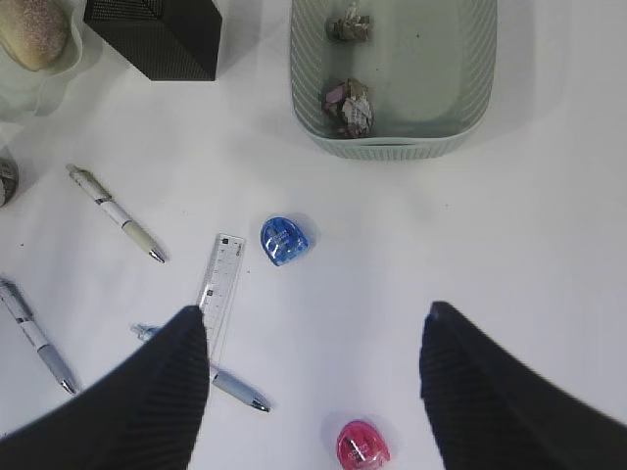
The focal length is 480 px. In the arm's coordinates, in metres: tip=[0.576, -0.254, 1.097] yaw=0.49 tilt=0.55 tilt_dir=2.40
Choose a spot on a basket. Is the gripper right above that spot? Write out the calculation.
Basket: at (425, 64)
Going straight down, the gripper lands at: (375, 276)
Gap right in the picture ≈ 0.048 m
Gap up in the picture ≈ 0.194 m
Picture right, in the arm's axes = (cos(yaw), sin(yaw)) = (cos(0.49), sin(0.49)) = (0.882, 0.471)
Picture up, in the arm's axes = (-sin(yaw), cos(yaw)) = (-0.471, 0.882)
Move = gap right × picture right + gap up × picture up = 0.048 × (0.882, 0.471) + 0.194 × (-0.471, 0.882) = (-0.049, 0.194) m
Goal = tip + move = (0.576, -0.254) + (-0.049, 0.194) = (0.527, -0.060) m
Length of the move = √((-0.049)² + 0.194²) = 0.200 m
Lined up (within 0.02 m)? 0.200 ≥ 0.02, so no
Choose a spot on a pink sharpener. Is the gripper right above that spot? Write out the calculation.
Pink sharpener: at (362, 447)
Going straight down, the gripper lands at: (375, 276)
Gap right in the picture ≈ -0.012 m
Gap up in the picture ≈ -0.135 m
Picture right, in the arm's axes = (cos(yaw), sin(yaw)) = (cos(0.49), sin(0.49)) = (0.882, 0.471)
Picture up, in the arm's axes = (-sin(yaw), cos(yaw)) = (-0.471, 0.882)
Move = gap right × picture right + gap up × picture up = -0.012 × (0.882, 0.471) + (-0.135) × (-0.471, 0.882) = (0.053, -0.125) m
Goal = tip + move = (0.576, -0.254) + (0.053, -0.125) = (0.629, -0.379) m
Length of the move = √(0.053² + (-0.125)²) = 0.136 m
Lined up (within 0.02 m)? 0.136 ≥ 0.02, so no
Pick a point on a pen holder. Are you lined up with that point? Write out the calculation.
Pen holder: at (168, 38)
Going straight down, the gripper lands at: (375, 276)
Gap right in the picture ≈ -0.168 m
Gap up in the picture ≈ 0.203 m
Picture right, in the arm's axes = (cos(yaw), sin(yaw)) = (cos(0.49), sin(0.49)) = (0.882, 0.471)
Picture up, in the arm's axes = (-sin(yaw), cos(yaw)) = (-0.471, 0.882)
Move = gap right × picture right + gap up × picture up = -0.168 × (0.882, 0.471) + 0.203 × (-0.471, 0.882) = (-0.244, 0.100) m
Goal = tip + move = (0.576, -0.254) + (-0.244, 0.100) = (0.332, -0.154) m
Length of the move = √((-0.244)² + 0.100²) = 0.264 m
Lined up (within 0.02 m)? 0.264 ≥ 0.02, so no
